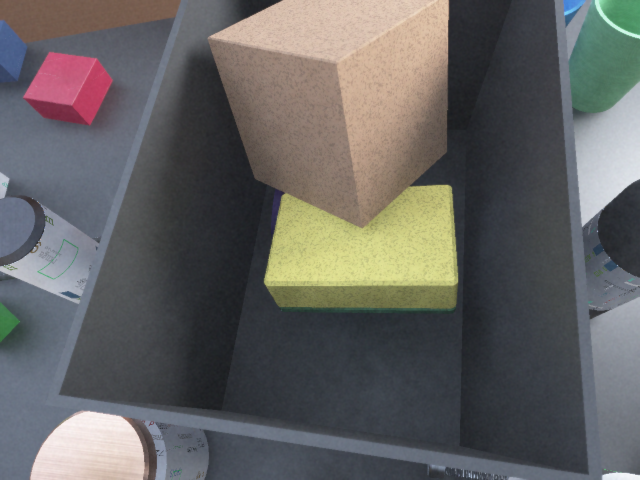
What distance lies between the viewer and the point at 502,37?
0.33 meters

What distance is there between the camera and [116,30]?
1.824 ft

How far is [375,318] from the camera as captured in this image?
39.2 centimetres

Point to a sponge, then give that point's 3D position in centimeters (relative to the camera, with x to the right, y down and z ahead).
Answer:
(367, 258), at (2.7, 1.0, 25.6)

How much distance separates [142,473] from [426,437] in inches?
8.18

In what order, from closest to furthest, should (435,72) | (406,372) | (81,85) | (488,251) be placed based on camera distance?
(435,72) < (488,251) < (406,372) < (81,85)

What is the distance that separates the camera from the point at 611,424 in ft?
1.14

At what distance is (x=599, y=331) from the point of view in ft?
1.23

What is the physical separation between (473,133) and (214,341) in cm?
29.0

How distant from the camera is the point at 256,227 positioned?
0.43m

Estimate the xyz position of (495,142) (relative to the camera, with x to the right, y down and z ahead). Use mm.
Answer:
(126, -70, 325)

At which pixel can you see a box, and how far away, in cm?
(339, 98), 20.7 cm

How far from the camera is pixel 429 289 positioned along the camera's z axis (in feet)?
0.80

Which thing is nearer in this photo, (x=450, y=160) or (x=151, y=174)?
(x=151, y=174)

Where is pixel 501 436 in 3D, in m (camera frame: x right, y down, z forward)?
(0.099, 0.107, 0.247)

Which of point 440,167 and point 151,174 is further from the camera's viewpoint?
point 440,167

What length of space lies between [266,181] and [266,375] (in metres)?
0.17

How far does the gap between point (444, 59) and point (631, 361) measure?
0.950ft

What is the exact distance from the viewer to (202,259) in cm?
30.4
